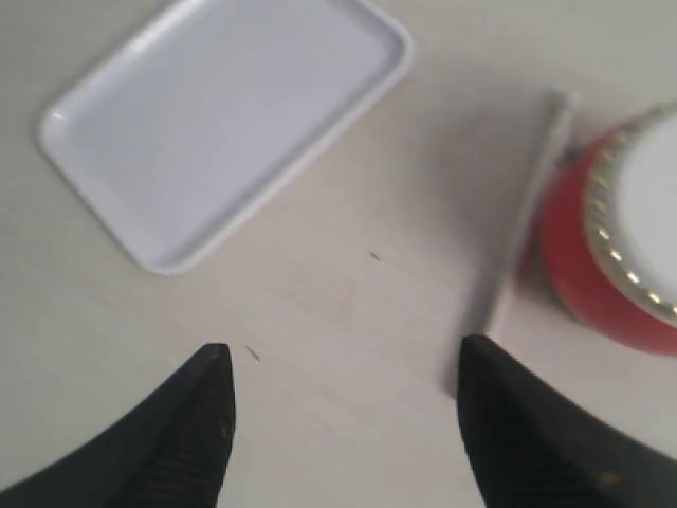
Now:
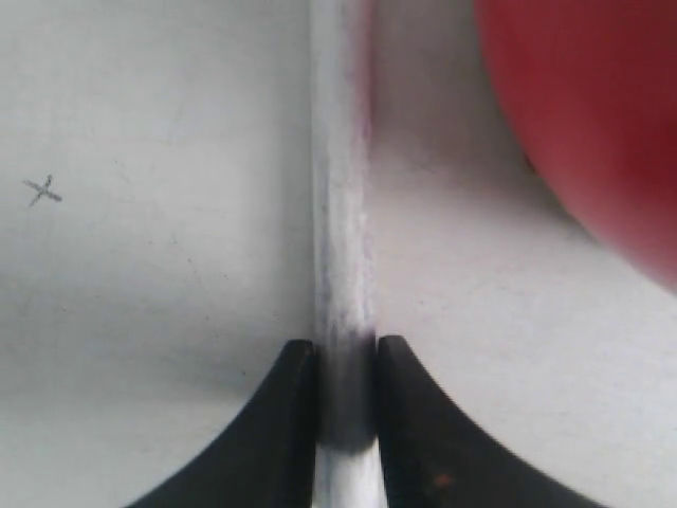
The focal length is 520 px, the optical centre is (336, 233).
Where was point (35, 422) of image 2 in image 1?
[350, 337]
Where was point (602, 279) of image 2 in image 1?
[580, 337]
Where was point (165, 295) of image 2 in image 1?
[411, 302]
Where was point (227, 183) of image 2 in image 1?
[445, 268]
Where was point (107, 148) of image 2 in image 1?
[405, 246]
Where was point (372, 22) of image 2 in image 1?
[510, 227]
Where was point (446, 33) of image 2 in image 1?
[535, 237]
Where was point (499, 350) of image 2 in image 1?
[536, 355]
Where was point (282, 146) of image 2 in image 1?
[468, 260]
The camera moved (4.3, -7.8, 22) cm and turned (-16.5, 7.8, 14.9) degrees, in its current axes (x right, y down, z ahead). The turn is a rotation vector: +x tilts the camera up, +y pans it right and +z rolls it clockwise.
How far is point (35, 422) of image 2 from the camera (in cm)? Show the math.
Match in image 1: (350, 337)
Lens distortion: small
Corrected for the turn = (350, 337) rotated by (16.5, -7.8, -14.9) degrees = (286, 190)
Shift in x = 286 − 35 = 251 px
Pixels from centre = 286 − 336 = -50 px
Depth = (focal length × move right − pixels from centre × move ahead) ÷ shift = (520 × 4.3 − (-50) × 22) ÷ 251 = (2236 − (-1100)) ÷ 251 = 3336 ÷ 251 = 13.3 cm
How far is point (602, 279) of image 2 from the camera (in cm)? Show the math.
Match in image 1: (580, 337)
Lens distortion: small
Corrected for the turn = (580, 337) rotated by (16.5, -7.8, -14.9) degrees = (497, 132)
Shift in y = 132 − 279 = -147 px
Pixels from centre = 132 − 233 = -101 px
Depth = (focal length × move down − pixels from centre × move ahead) ÷ shift = (520 × (-7.8) − (-101) × 22) ÷ (-147) = (-4056 − (-2222)) ÷ (-147) = -1834 ÷ (-147) = 12.5 cm
